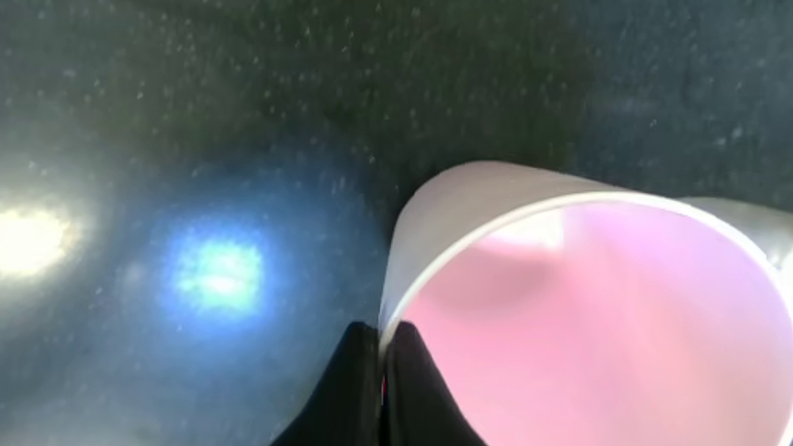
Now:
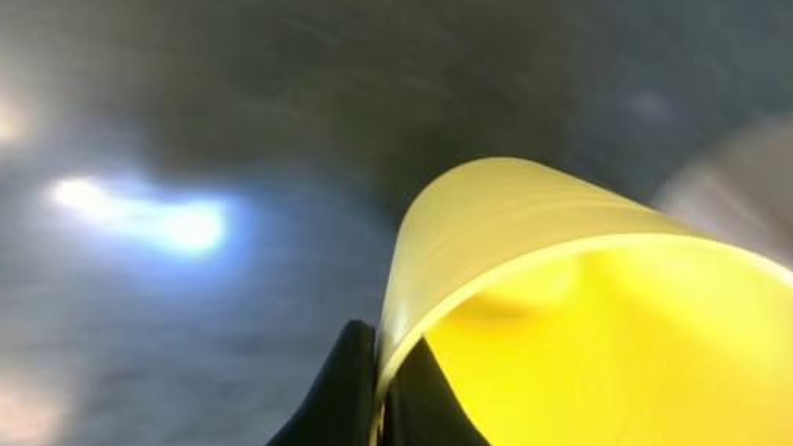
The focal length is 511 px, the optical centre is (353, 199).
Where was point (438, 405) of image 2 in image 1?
on the gripper
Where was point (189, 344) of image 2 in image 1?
out of view
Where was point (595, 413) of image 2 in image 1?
out of view
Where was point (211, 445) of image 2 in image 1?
out of view
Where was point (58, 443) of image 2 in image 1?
out of view
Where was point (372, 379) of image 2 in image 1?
on the gripper
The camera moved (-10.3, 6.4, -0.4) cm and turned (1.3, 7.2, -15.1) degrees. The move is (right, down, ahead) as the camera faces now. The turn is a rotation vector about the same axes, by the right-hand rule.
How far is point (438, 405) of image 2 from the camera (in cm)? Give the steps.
In image 1: it moves with the camera, so can't triangulate
Estimated depth ~ 7.1 cm
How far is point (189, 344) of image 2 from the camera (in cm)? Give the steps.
In image 1: out of view, so can't triangulate
Estimated depth ~ 16.1 cm
